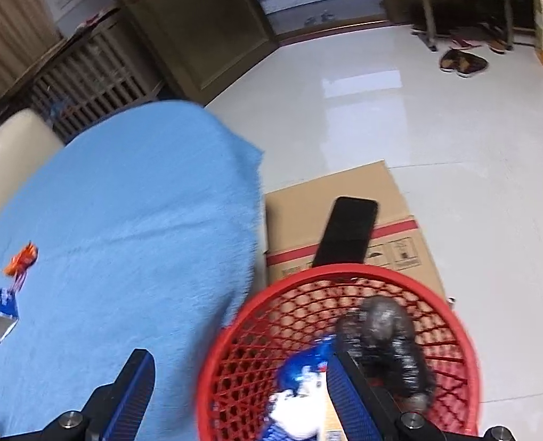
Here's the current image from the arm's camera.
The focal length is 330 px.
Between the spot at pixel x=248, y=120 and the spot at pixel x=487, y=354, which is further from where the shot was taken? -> spot at pixel x=248, y=120
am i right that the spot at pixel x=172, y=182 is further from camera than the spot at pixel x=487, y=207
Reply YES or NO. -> NO
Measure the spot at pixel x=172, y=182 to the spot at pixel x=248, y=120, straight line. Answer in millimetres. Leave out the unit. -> 1349
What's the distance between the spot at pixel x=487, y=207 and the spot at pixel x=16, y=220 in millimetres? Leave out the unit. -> 1300
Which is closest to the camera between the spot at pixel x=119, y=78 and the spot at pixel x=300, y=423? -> spot at pixel x=300, y=423
